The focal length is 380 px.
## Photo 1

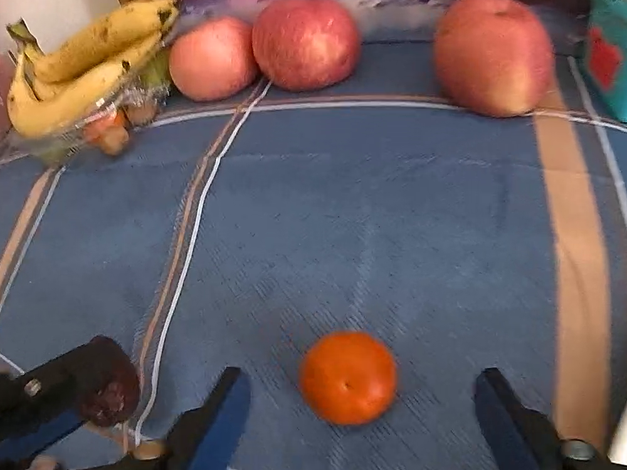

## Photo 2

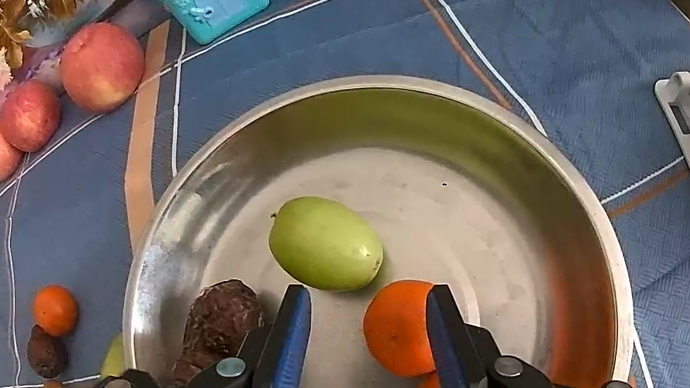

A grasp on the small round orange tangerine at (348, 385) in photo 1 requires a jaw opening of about 38 mm.
